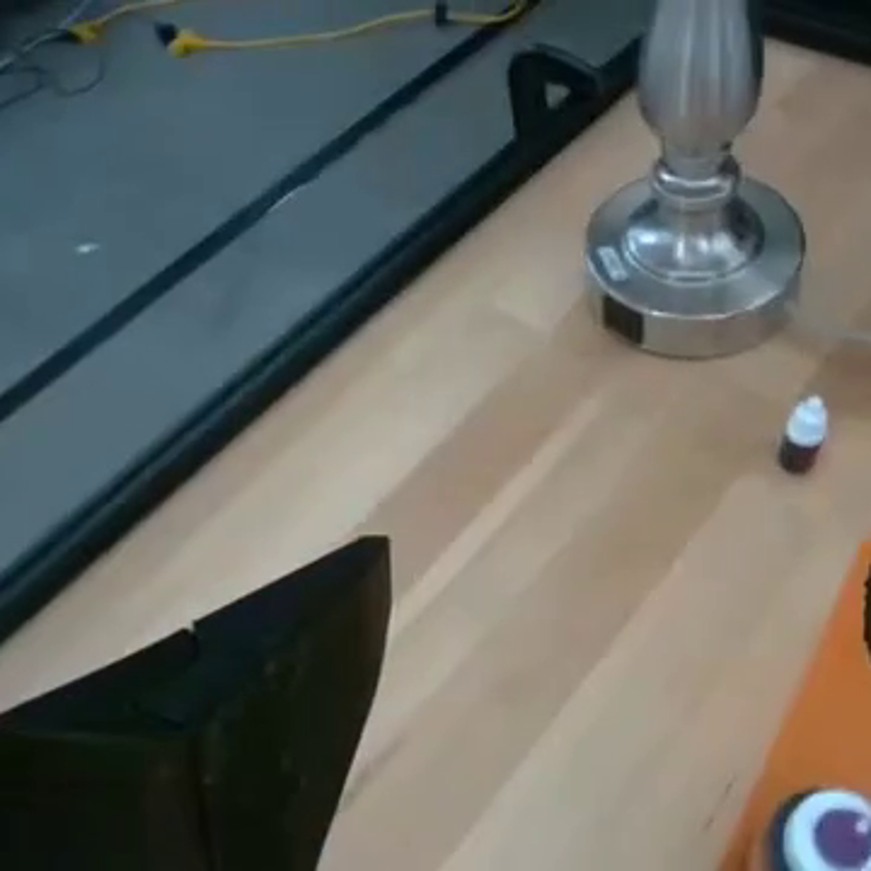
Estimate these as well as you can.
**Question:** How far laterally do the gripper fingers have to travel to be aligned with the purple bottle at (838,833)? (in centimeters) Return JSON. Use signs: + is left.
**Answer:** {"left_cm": -7.8}

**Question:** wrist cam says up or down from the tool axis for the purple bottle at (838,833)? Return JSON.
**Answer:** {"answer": "down"}

